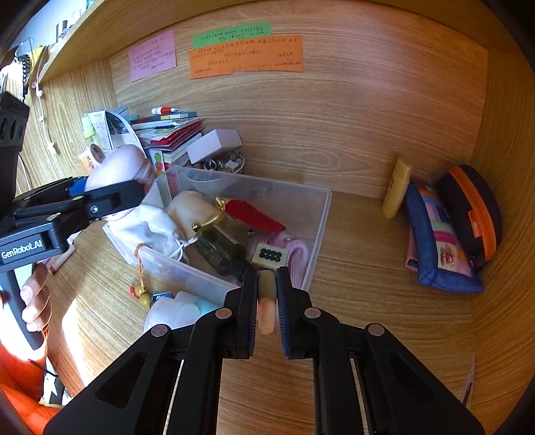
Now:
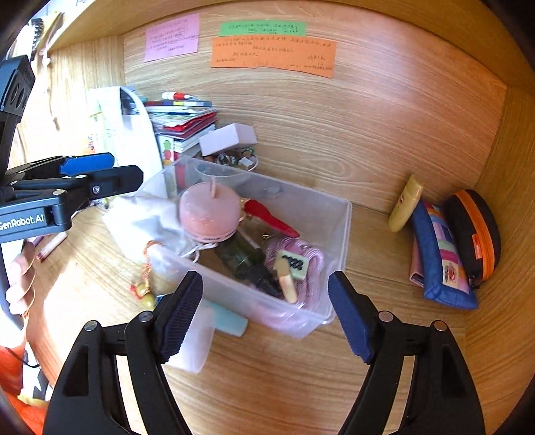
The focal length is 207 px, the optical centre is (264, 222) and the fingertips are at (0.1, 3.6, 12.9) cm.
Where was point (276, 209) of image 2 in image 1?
[263, 207]
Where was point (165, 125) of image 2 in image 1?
[152, 140]
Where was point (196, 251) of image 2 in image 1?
[180, 250]
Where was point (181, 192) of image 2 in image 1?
[173, 200]
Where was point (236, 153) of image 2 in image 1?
[224, 157]
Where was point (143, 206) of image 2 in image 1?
[134, 213]
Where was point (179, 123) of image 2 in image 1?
[164, 137]
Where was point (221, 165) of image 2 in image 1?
[208, 170]
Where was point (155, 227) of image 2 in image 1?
[145, 231]
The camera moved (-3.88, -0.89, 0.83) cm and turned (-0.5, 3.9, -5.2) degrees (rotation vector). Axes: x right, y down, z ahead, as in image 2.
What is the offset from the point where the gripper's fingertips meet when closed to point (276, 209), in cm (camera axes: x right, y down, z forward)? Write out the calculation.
Same point in image 1: (263, 207)
Lens distortion: small
With the camera's turn undone = (263, 207) rotated by (0.5, -3.9, 5.2) degrees = (250, 204)
Disparity in x = 250 - 276 = -26 px
Pixels from centre = 250 - 264 = -14 px
Depth = (focal length × move right - pixels from centre × move ahead) / disparity = (207 × (-3.88) - (-14) × 0.83) / (-26) = (-803.16 - (-11.62)) / (-26) = -791.54 / (-26) = 30.4 cm
Right of the camera = (x - centre x) × depth / focal length = (276 - 264) × 30.4 / 207 = 1.8 cm
Down from the camera = (y - centre y) × depth / focal length = (209 - 222) × 30.4 / 207 = -1.9 cm
Offset = (right, down, depth) - fingertips = (1.8, -1.9, 30.4) - (0.1, 3.6, 12.9) = (1.7, -5.5, 17.5) cm
Between the fingers? no
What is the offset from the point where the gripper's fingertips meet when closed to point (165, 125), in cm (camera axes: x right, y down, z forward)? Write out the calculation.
Same point in image 1: (152, 140)
Lens distortion: too large to triangulate
Estimated depth ≈ 25.6 cm
Right of the camera ≈ -14.7 cm
Down from the camera ≈ -14.3 cm
Offset = (right, down, depth) - fingertips = (-14.7, -14.3, 25.6) - (0.1, 3.6, 12.9) = (-14.8, -17.9, 12.7) cm
Between the fingers? no
